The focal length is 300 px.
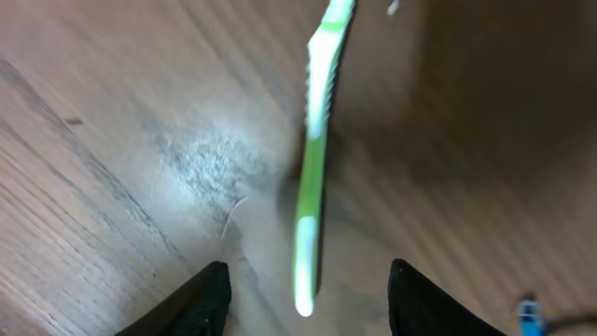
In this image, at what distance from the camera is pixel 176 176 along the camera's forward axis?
0.13 meters

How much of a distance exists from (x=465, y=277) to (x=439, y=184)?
46 mm

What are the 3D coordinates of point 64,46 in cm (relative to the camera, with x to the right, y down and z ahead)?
(-9.5, -4.9, 12.0)

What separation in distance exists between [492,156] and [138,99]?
14.5 cm

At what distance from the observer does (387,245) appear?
0.13 metres

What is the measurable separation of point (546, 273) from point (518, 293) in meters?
0.01

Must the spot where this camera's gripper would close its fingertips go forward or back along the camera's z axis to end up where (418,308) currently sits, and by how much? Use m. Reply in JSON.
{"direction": "back", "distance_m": 0.025}

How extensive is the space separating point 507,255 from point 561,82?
72 mm

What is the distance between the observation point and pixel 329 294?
140mm

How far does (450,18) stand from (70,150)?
16.3 centimetres

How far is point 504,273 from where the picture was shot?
13.2 centimetres

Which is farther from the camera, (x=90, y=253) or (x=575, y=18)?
(x=90, y=253)

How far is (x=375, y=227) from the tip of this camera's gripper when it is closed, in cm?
4.9

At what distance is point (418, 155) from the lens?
0.400 feet

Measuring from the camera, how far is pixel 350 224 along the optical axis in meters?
0.13

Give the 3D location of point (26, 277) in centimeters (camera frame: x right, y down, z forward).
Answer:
(-13.6, 5.4, 14.9)

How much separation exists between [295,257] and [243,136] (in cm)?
5.7

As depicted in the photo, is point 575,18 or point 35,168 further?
point 35,168

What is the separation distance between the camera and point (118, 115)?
0.13 meters

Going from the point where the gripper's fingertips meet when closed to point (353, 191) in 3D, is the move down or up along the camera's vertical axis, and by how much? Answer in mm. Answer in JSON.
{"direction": "up", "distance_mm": 24}

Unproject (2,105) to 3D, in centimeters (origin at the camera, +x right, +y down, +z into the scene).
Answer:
(-12.7, -2.7, 12.8)

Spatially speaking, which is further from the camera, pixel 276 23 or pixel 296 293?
pixel 296 293

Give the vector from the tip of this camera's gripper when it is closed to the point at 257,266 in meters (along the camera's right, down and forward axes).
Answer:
(-0.019, 0.011, 0.044)

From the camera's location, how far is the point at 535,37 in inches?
4.27

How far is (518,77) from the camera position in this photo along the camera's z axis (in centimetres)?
11.2
